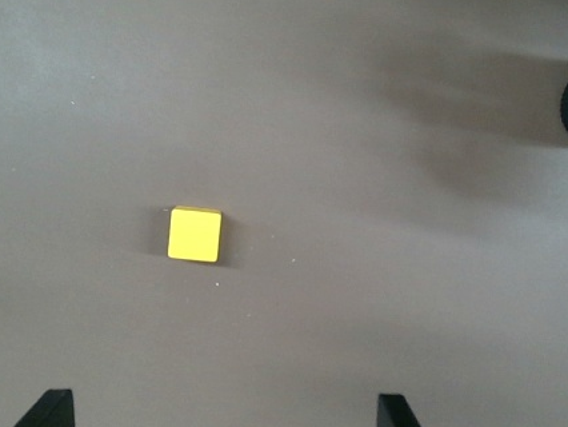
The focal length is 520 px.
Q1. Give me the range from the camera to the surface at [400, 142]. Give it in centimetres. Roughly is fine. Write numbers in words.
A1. Fifty-eight centimetres.

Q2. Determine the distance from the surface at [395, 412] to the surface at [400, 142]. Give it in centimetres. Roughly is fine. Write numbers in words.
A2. Forty-seven centimetres.

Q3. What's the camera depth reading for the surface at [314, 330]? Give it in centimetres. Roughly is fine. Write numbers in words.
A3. Fifty-eight centimetres.

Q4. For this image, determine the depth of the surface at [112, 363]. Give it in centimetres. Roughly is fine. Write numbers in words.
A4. Fifty-seven centimetres.

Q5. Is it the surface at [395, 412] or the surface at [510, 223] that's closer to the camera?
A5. The surface at [395, 412].

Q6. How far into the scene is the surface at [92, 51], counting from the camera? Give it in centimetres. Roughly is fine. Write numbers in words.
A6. Fifty-four centimetres.

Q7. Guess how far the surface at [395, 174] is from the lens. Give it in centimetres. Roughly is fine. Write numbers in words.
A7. Fifty-eight centimetres.

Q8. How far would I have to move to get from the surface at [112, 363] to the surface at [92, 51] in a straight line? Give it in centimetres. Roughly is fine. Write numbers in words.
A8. Thirty-four centimetres.

